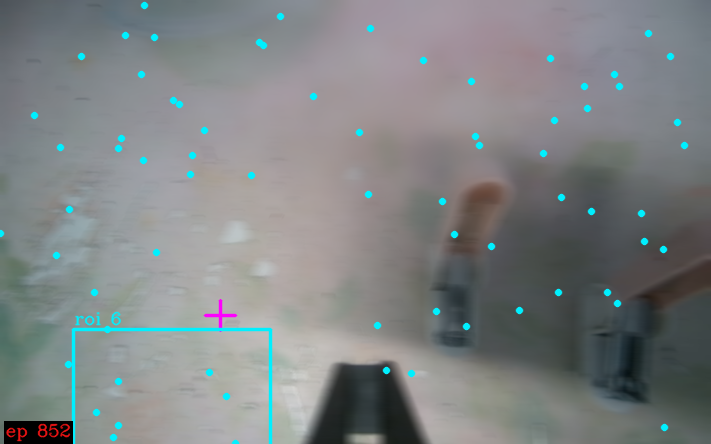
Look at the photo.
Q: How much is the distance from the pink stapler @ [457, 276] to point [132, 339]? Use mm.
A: around 243 millimeters
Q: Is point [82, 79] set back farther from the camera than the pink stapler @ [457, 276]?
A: yes
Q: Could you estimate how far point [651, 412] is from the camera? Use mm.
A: around 148 millimeters
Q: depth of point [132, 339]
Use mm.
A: around 192 millimeters
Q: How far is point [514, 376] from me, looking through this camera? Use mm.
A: around 158 millimeters
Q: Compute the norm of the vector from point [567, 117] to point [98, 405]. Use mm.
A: around 396 millimeters
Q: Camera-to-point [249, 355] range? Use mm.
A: around 179 millimeters
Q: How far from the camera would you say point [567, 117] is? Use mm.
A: around 175 millimeters
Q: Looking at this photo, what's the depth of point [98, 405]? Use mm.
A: around 188 millimeters
